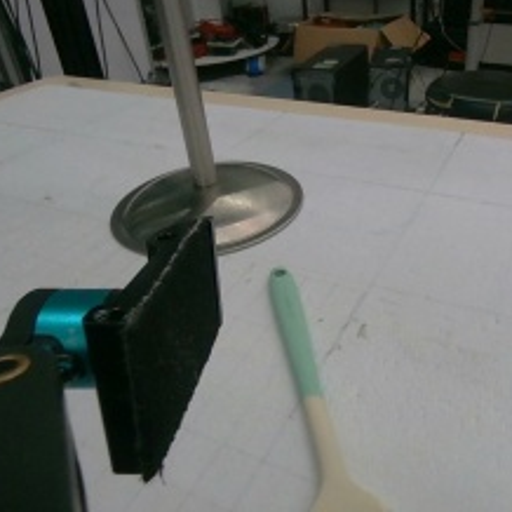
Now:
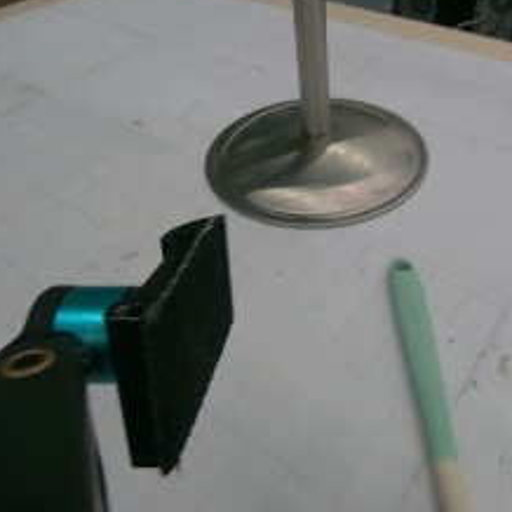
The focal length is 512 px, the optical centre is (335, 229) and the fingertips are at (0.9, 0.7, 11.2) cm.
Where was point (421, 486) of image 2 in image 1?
[295, 421]
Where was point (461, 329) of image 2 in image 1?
[328, 311]
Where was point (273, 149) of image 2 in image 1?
[171, 203]
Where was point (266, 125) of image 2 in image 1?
[165, 187]
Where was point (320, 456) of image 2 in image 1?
[212, 415]
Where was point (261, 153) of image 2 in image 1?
[161, 208]
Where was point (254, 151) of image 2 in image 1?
[156, 209]
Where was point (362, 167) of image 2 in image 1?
[246, 208]
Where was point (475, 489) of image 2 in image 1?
[338, 416]
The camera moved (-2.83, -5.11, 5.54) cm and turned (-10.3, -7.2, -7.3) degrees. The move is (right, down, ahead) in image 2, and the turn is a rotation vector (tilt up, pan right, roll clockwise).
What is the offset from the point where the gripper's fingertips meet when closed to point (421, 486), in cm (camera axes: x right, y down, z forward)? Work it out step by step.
Same point in image 1: (295, 421)
Lens distortion: small
Corrected for the turn = (295, 421) rotated by (10.3, 7.2, 7.3) degrees = (343, 319)
Disparity in y = 319 - 486 = -167 px
Pixels from centre = 319 - 229 = 90 px
Depth = (focal length * move down - pixels from centre * move ahead) / disparity = (512 * (-5.11) - 90 * 5.54) / (-167) = (-2616.32 - 498.6) / (-167) = -3114.92 / (-167) = 18.7 cm
Right of the camera = (x - centre x) * depth / focal length = (421 - 335) * 18.7 / 512 = 3.1 cm
Down from the camera = (y - centre y) * depth / focal length = (486 - 229) * 18.7 / 512 = 9.4 cm
From the fingertips = (right, down, depth) - fingertips = (3.1, 9.4, 18.7) - (0.9, 0.7, 11.2) = (2.2, 8.7, 7.5) cm
Between the fingers? no
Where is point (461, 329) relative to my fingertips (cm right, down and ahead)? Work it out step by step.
Same point in image 1: (328, 311)
Lens distortion: small
Corrected for the turn = (328, 311) rotated by (10.3, 7.2, 7.3) degrees = (388, 221)
Disparity in y = 221 - 329 = -108 px
Pixels from centre = 221 - 229 = -8 px
Depth = (focal length * move down - pixels from centre * move ahead) / disparity = (512 * (-5.11) - (-8) * 5.54) / (-108) = (-2616.32 - (-44.32)) / (-108) = -2572 / (-108) = 23.8 cm
Right of the camera = (x - centre x) * depth / focal length = (461 - 335) * 23.8 / 512 = 5.9 cm
Down from the camera = (y - centre y) * depth / focal length = (329 - 229) * 23.8 / 512 = 4.6 cm
From the fingertips = (right, down, depth) - fingertips = (5.9, 4.6, 23.8) - (0.9, 0.7, 11.2) = (5.0, 3.9, 12.6) cm
Between the fingers? no
